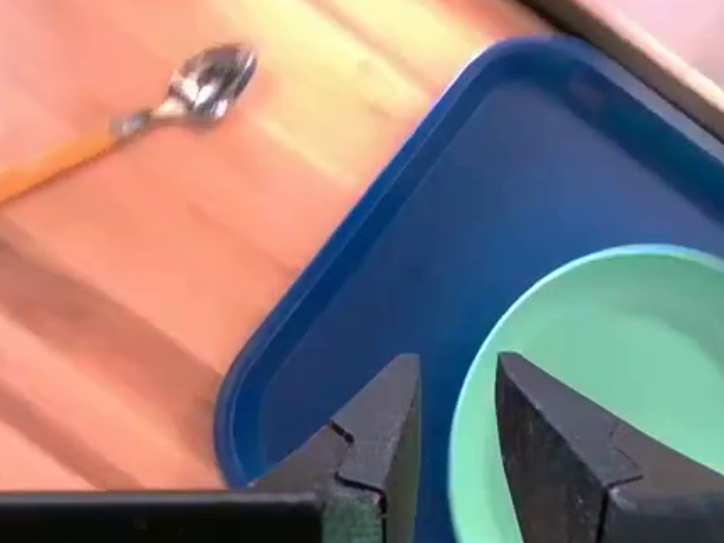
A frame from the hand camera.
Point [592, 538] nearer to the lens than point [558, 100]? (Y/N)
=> Y.
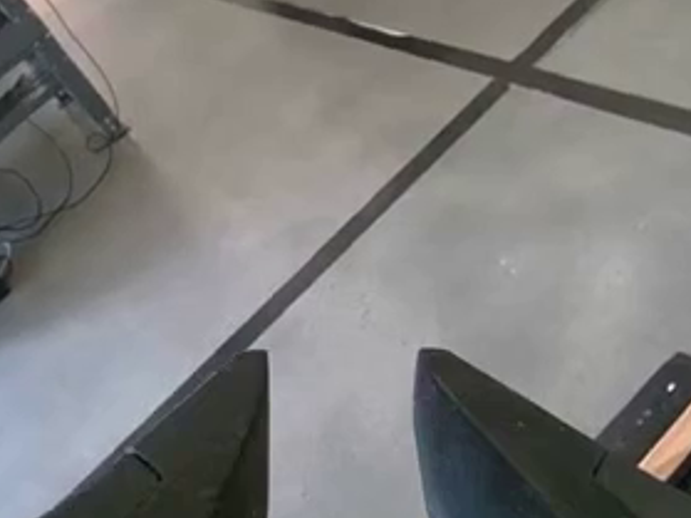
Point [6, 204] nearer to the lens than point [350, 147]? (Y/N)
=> N.
